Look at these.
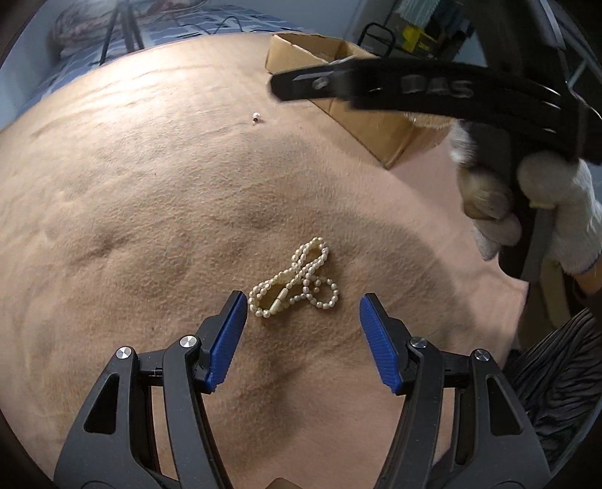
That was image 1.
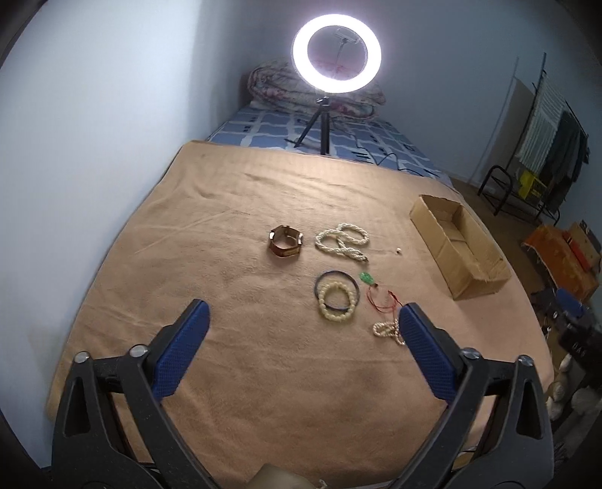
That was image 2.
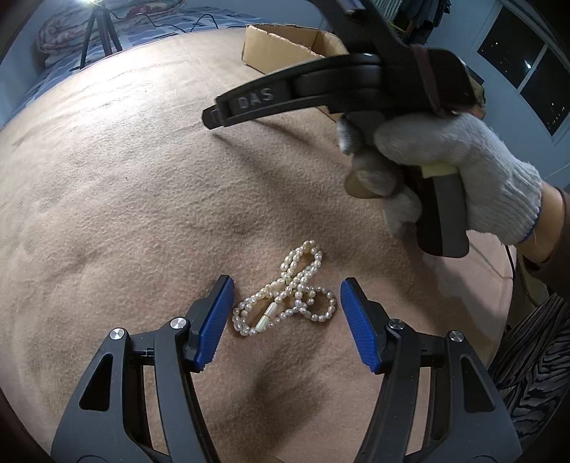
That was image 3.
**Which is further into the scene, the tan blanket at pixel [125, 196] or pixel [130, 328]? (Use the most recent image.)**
The tan blanket at pixel [125, 196].

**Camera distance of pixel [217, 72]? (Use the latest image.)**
0.235 metres.

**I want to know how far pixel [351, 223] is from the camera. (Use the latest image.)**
0.160 metres.

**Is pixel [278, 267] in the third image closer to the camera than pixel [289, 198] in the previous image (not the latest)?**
Yes.

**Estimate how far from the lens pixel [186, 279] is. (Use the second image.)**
0.304 metres.

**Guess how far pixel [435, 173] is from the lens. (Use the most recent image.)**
0.100 metres.

